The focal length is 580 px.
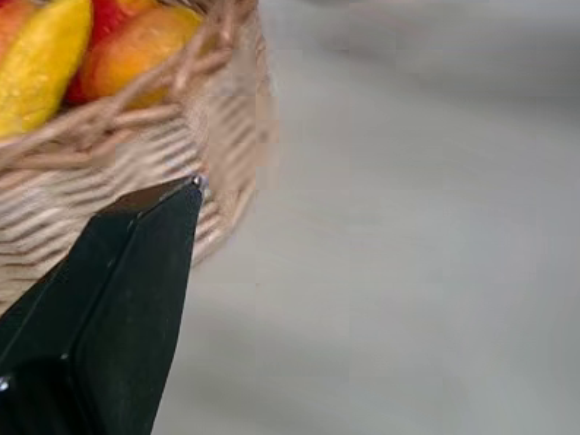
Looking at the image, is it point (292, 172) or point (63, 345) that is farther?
point (292, 172)

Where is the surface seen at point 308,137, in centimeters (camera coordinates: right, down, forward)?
(1.0, -4.2, 30.2)

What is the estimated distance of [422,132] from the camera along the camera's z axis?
0.963 ft

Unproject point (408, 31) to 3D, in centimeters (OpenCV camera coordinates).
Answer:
(7.3, -11.6, 34.6)

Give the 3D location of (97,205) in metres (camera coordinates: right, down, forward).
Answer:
(-0.064, -0.005, 0.201)

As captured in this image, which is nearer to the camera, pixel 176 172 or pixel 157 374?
pixel 157 374

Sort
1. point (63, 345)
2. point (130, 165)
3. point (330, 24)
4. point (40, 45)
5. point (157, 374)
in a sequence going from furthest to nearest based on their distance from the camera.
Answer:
1. point (330, 24)
2. point (40, 45)
3. point (130, 165)
4. point (157, 374)
5. point (63, 345)

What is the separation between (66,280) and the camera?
7.0 cm

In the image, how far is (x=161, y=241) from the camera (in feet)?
0.281

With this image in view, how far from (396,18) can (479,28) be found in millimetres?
53

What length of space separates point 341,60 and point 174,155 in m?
0.161

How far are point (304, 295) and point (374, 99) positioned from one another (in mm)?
124

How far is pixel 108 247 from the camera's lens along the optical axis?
2.91 inches

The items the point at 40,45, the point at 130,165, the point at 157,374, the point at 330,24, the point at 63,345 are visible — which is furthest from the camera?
the point at 330,24

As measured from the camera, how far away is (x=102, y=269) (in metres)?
0.071

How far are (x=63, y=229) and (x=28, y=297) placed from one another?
0.459 feet

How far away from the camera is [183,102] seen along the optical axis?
0.653 feet

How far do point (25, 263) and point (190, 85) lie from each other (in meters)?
0.082

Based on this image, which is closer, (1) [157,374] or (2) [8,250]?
(1) [157,374]

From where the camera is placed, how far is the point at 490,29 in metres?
0.338

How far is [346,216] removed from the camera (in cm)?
26.8

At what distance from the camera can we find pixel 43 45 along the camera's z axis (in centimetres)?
27.9

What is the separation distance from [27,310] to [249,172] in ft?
0.664
